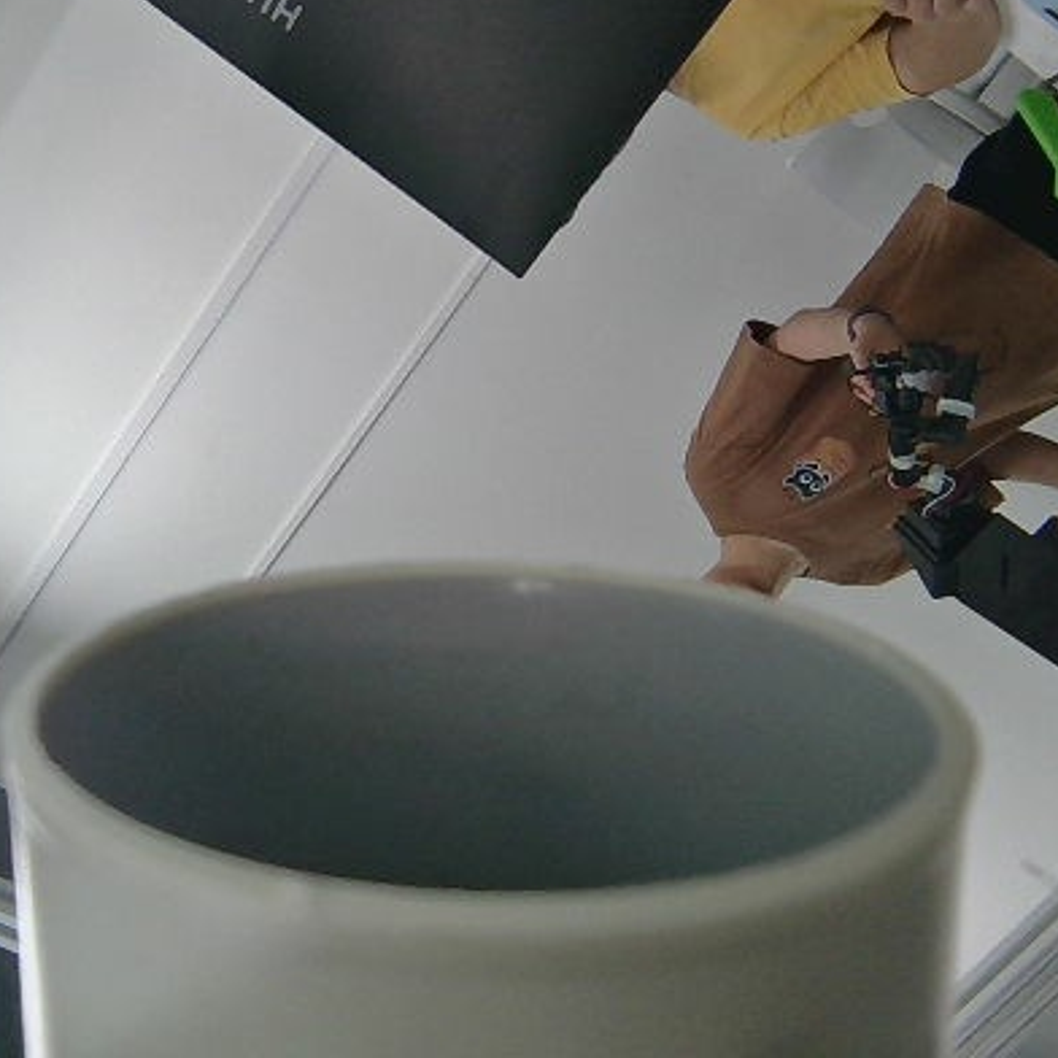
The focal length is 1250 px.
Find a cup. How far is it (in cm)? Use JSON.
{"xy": [419, 813], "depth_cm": 15.1}
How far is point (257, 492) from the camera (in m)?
2.89
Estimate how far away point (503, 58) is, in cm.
78.2
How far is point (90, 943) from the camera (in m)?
0.09
